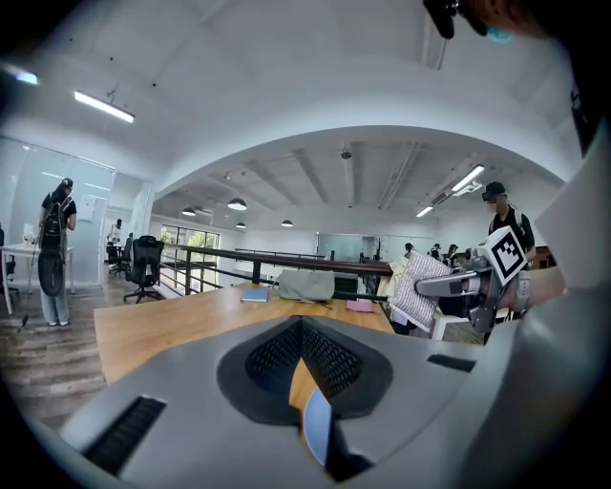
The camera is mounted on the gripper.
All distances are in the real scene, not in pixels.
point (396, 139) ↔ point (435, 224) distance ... 6.02 meters
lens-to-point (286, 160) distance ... 3.47 meters
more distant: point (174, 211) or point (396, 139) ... Point (174, 211)
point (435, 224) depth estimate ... 4.79 meters
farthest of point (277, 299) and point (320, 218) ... Point (320, 218)
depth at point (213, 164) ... 1.68 meters
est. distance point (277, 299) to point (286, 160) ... 3.68 meters
